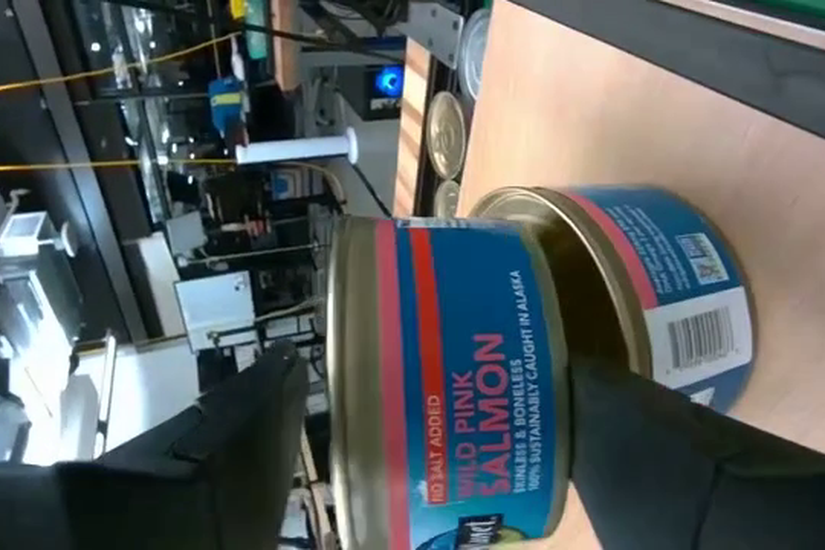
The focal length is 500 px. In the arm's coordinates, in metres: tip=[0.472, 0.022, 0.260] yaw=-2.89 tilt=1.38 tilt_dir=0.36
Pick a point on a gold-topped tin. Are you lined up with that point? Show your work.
Gold-topped tin: pixel (650, 275)
Where the gripper would land, going straight down: (666, 336)
Gap right in the image ≈ -0.006 m
Gap up in the image ≈ 0.014 m
Image right, in the arm's axes = (cos(yaw), sin(yaw)) = (cos(-2.89), sin(-2.89)) = (-0.969, -0.249)
Image up, in the arm's axes = (-sin(yaw), cos(yaw)) = (0.249, -0.969)
Move = gap right × image right + gap up × image up = -0.006 × (-0.969, -0.249) + 0.014 × (0.249, -0.969) = (0.009, -0.012) m
New position = tip + move = (0.472, 0.022) + (0.009, -0.012) = (0.481, 0.010) m
Distance to move = √(0.009² + (-0.012)²) = 0.015 m
Lined up (within 0.02 m)? 0.015 < 0.02, so yes
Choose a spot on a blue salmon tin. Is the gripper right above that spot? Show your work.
Blue salmon tin: pixel (449, 388)
Where the gripper would land, going straight down: (666, 336)
Gap right in the image ≈ 0.019 m, ignoring height (the point only appears left of the landing spot because of the viewpoint)
Gap up in the image ≈ 0.009 m, ignoring height (the point only appears below the landing spot because of the viewpoint)
Image right, in the arm's axes = (cos(yaw), sin(yaw)) = (cos(-2.89), sin(-2.89)) = (-0.969, -0.249)
Image up, in the arm's axes = (-sin(yaw), cos(yaw)) = (0.249, -0.969)
Move = gap right × image right + gap up × image up = 0.019 × (-0.969, -0.249) + 0.009 × (0.249, -0.969) = (-0.016, -0.013) m
New position = tip + move = (0.472, 0.022) + (-0.016, -0.013) = (0.456, 0.009) m
Distance to move = √((-0.016)² + (-0.013)²) = 0.021 m
Lined up (within 0.02 m)? 0.021 ≥ 0.02, so no
